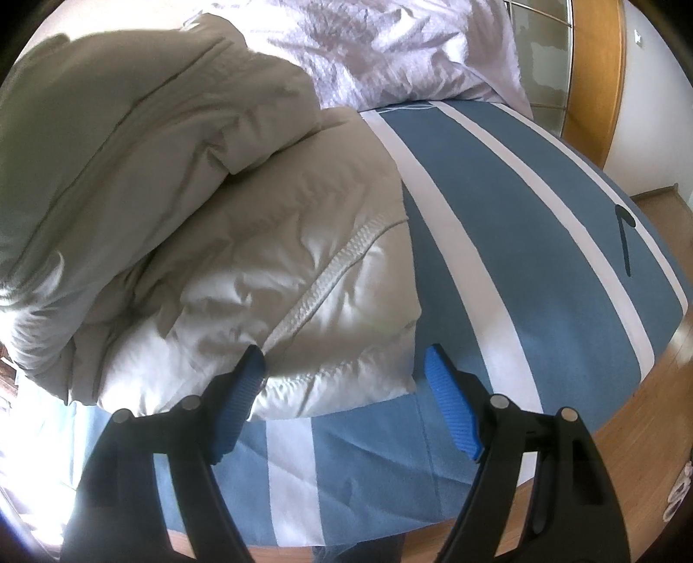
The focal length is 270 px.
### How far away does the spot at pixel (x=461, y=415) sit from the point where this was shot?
roughly 2.9 inches

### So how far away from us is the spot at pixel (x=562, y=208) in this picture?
roughly 7.7 inches

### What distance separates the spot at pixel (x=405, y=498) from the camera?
roughly 4.3 inches

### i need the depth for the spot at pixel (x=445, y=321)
roughly 6.5 inches

